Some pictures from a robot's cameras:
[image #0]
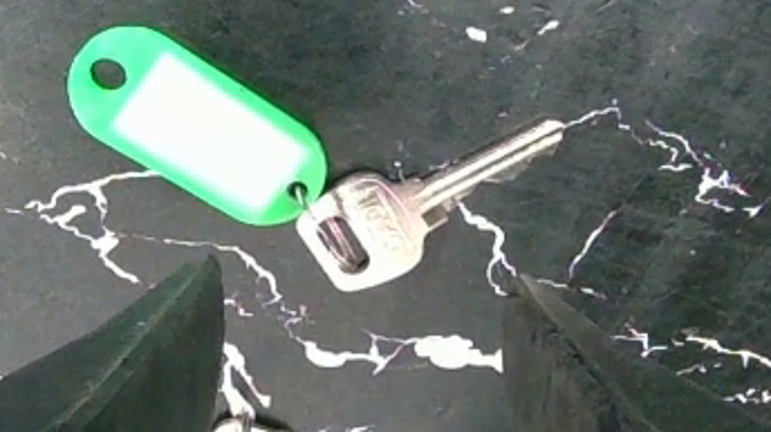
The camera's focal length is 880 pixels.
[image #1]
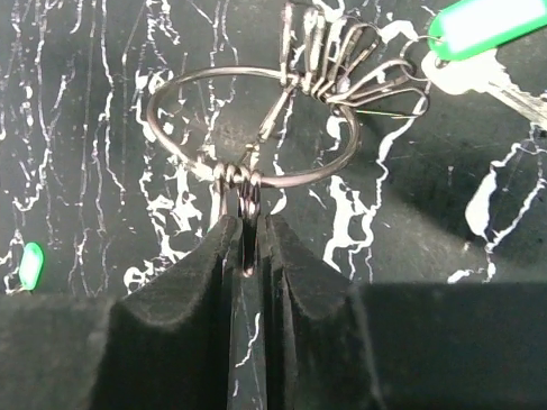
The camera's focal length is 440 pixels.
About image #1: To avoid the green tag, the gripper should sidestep left.
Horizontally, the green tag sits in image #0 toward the left.
